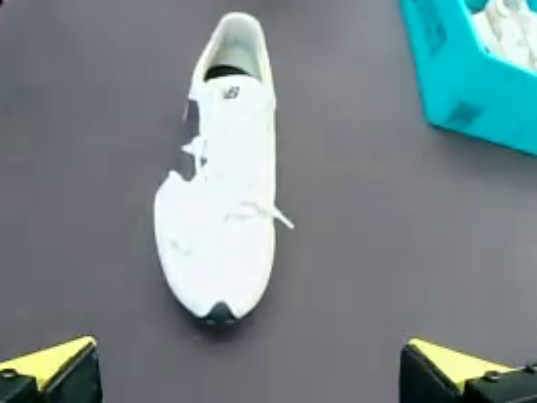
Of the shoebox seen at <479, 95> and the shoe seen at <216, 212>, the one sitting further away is the shoebox.
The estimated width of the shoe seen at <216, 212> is 0.096 m.
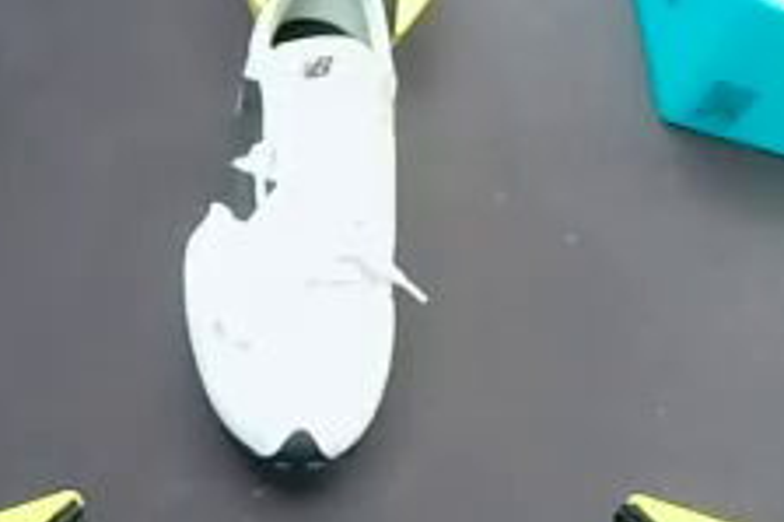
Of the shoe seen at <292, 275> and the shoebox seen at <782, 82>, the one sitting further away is the shoebox.
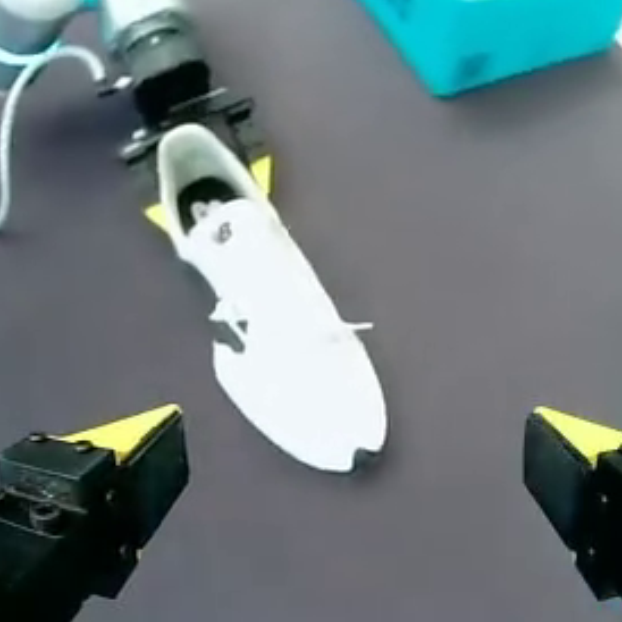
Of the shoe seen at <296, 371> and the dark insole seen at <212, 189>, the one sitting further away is the dark insole.
